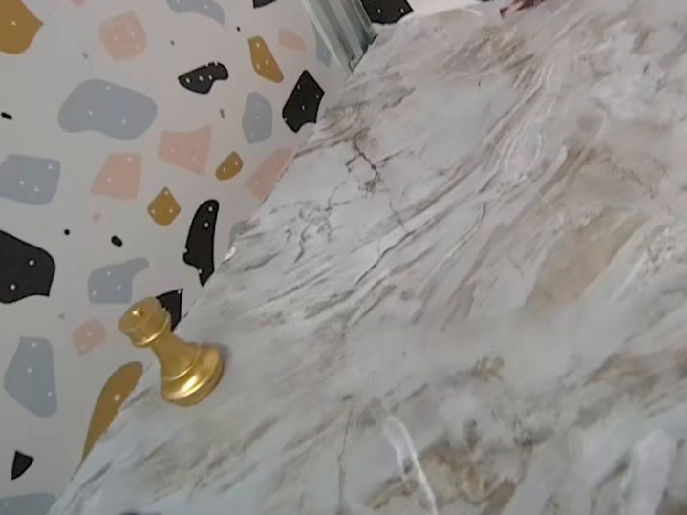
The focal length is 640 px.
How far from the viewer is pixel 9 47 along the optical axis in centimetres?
38.1

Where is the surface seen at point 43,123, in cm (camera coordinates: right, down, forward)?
(-16.0, -7.3, 39.5)

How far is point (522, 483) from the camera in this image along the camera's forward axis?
20.8 centimetres

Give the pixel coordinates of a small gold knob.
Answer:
[167, 351]

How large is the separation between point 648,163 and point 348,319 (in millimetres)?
153

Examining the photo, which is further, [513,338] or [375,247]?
[375,247]

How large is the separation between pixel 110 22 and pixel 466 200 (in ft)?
0.839

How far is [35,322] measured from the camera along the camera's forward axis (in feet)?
1.288

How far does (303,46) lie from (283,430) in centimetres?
35.6

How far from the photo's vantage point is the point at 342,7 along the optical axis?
0.554 metres

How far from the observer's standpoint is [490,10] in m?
0.465

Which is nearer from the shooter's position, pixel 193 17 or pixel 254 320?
pixel 254 320

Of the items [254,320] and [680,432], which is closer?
[680,432]

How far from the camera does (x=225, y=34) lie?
49.2cm

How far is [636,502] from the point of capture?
184 mm

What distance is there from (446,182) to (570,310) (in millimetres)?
118

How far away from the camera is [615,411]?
0.674 ft

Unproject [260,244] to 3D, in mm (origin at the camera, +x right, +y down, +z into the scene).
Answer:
(-43, -9, 390)
